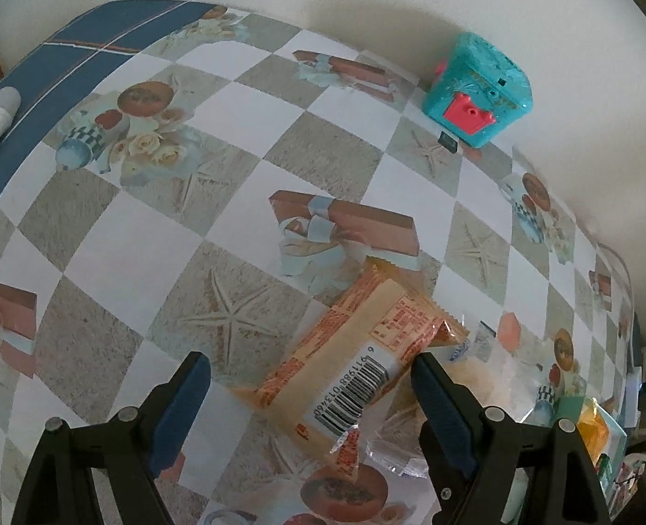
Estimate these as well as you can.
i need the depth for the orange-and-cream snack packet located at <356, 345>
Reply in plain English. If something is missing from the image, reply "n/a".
The range from the camera to the orange-and-cream snack packet located at <356, 345> is 4.2 inches.
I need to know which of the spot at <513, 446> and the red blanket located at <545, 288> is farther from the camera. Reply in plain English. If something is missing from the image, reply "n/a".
n/a
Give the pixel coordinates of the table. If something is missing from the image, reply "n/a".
<138, 238>
